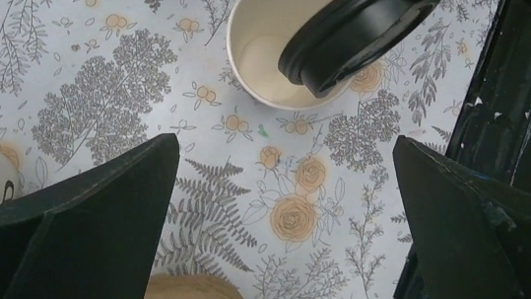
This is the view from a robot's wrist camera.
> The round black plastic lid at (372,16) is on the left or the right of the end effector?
right
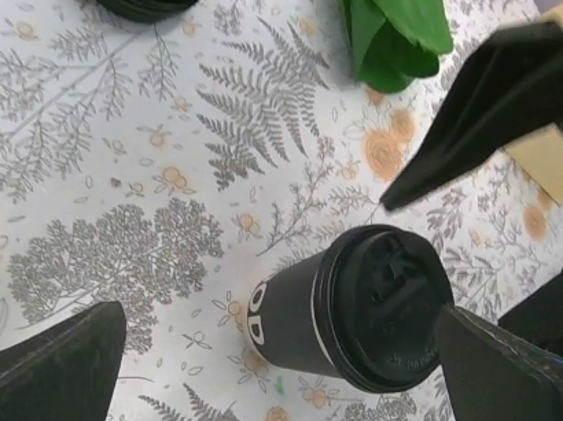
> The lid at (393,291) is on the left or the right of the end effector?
right
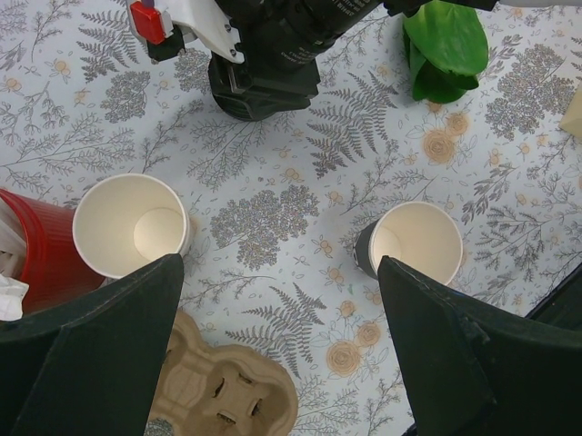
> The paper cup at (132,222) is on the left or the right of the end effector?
left
